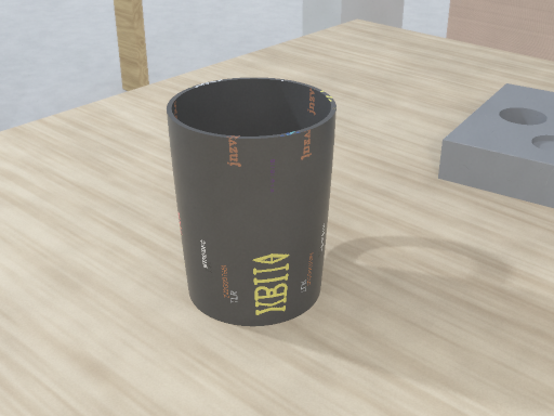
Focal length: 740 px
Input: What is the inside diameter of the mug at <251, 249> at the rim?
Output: 69 millimeters
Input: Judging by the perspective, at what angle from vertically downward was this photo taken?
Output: 61 degrees
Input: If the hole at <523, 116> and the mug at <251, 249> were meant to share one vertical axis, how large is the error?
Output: 234 millimeters
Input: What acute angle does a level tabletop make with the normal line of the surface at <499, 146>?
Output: 88 degrees
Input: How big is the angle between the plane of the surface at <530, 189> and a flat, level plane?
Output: 90 degrees
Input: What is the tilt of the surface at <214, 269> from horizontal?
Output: 87 degrees
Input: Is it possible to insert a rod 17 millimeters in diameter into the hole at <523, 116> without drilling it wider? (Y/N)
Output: Y
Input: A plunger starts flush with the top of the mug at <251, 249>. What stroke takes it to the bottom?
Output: 92 millimeters
